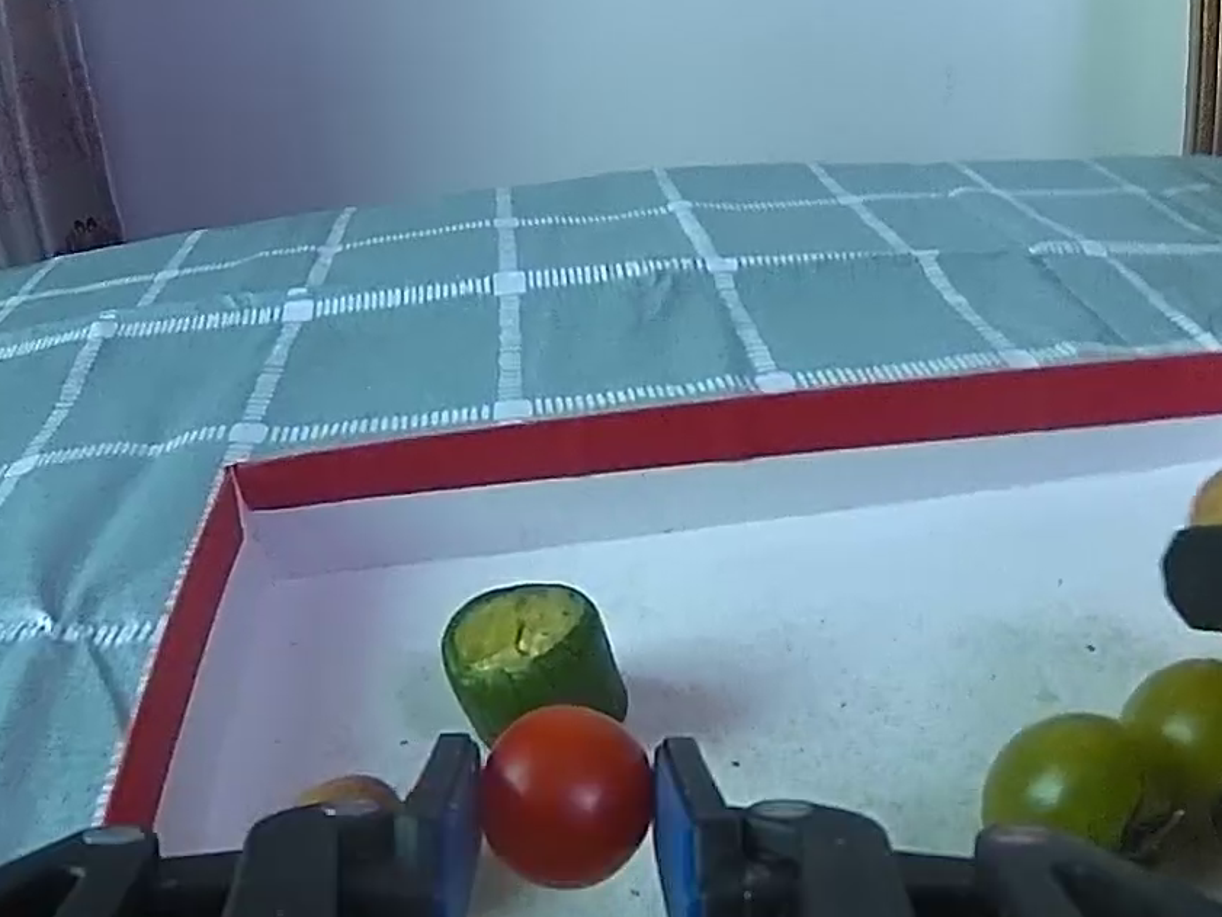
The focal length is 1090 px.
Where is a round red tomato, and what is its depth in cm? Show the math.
Pixel: (567, 781)
Endpoints: (565, 705), (565, 887)
Apparent size = 887 - 705 = 182 px
Actual size ~ 2.5 cm
Depth = focal length * actual size / apparent size = 1090 * 2.5 / 182 = 15.0 cm
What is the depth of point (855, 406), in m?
0.277
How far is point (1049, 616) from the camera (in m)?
0.241
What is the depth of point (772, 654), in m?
0.239
